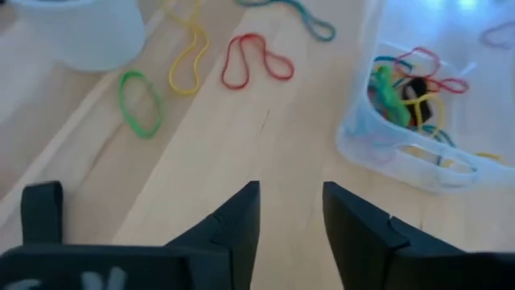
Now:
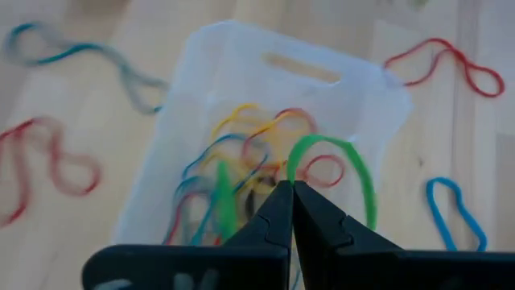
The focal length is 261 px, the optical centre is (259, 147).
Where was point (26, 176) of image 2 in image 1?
[247, 64]
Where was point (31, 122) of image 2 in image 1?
[249, 34]
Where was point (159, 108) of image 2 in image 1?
[331, 38]
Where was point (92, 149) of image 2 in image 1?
[288, 54]
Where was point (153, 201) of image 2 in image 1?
[334, 89]
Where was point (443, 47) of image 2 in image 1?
out of view
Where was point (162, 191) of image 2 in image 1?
[339, 83]
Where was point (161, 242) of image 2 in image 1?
[343, 114]
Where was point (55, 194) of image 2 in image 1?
[267, 77]
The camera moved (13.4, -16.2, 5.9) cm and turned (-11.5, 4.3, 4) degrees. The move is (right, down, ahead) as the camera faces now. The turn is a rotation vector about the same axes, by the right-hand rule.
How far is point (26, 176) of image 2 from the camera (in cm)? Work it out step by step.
Match in image 1: (247, 64)
Lens distortion: small
Corrected for the turn = (247, 64) rotated by (11.5, -4.3, -4) degrees = (217, 3)
Disparity in x = 217 − 26 = 191 px
Pixels from centre = 217 − 259 = -42 px
Depth = (focal length × move right − pixels from centre × move ahead) / disparity = (261 × 13.4 − (-42) × 5.9) / 191 = (3497.4 − (-247.8)) / 191 = 3745.2 / 191 = 19.6 cm
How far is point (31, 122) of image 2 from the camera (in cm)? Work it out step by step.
Match in image 1: (249, 34)
Lens distortion: small
Corrected for the turn = (249, 34) rotated by (11.5, -4.3, -4) degrees = (216, -34)
Disparity in x = 216 − 31 = 185 px
Pixels from centre = 216 − 259 = -43 px
Depth = (focal length × move right − pixels from centre × move ahead) / disparity = (261 × 13.4 − (-43) × 5.9) / 185 = (3497.4 − (-253.7)) / 185 = 3751.1 / 185 = 20.3 cm
